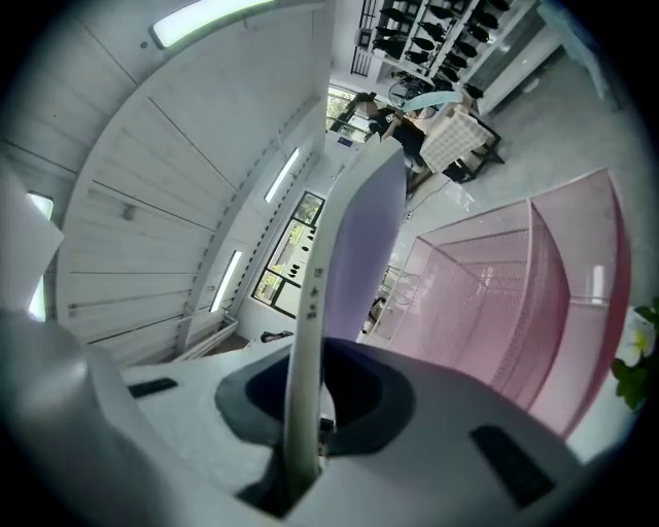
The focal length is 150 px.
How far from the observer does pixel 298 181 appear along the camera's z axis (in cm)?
411.5

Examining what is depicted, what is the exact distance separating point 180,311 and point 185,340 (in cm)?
56.3

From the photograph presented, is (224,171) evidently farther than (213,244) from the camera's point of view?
No

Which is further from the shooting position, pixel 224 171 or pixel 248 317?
pixel 248 317

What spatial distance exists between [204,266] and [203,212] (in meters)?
0.879

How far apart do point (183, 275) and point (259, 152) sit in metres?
2.262

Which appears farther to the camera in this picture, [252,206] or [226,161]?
[252,206]

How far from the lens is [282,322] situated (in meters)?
4.161

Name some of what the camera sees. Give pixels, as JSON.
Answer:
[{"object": "notebook", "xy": [350, 232]}]

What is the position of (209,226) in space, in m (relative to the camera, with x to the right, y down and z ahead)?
(-1.655, -0.525, 1.986)

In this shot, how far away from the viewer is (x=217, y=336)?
2.899m

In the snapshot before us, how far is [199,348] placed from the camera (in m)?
2.225

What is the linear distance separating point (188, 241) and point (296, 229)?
3.054 m

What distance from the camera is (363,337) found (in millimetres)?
2453

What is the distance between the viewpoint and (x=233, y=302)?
12.884ft

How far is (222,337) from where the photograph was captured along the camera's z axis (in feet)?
10.571

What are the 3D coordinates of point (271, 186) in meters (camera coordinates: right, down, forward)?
(-0.875, -1.319, 2.491)

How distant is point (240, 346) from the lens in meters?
3.563
